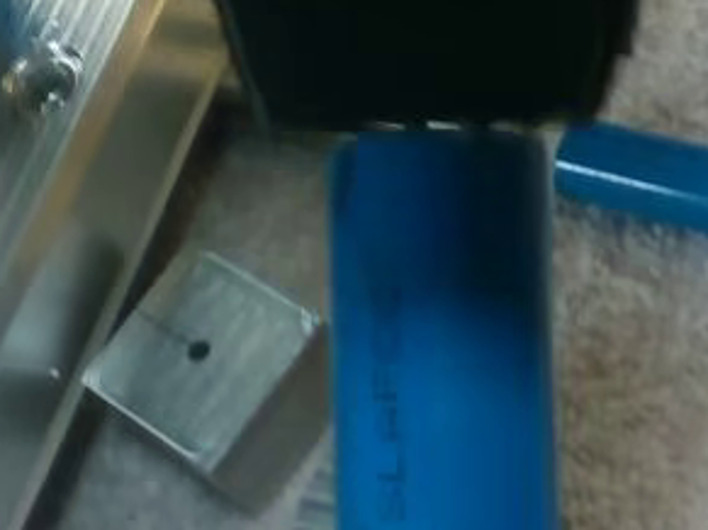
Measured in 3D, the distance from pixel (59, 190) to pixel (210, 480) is 2.7 inches.
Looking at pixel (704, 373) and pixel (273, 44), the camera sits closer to pixel (273, 44).
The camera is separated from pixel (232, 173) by 14.3 inches.
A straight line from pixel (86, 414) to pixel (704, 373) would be 5.5 inches long.
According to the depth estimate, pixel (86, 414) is 13.6 inches from the camera.
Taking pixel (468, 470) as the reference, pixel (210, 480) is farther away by 8.2 inches.
